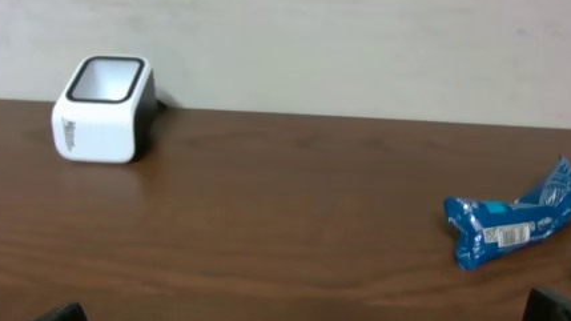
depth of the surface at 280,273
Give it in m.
0.340
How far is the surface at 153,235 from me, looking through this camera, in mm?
378
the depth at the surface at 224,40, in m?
0.575
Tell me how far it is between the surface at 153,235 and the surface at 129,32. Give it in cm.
31.6
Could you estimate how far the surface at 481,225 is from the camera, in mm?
349
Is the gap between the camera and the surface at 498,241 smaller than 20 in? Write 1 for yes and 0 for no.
1
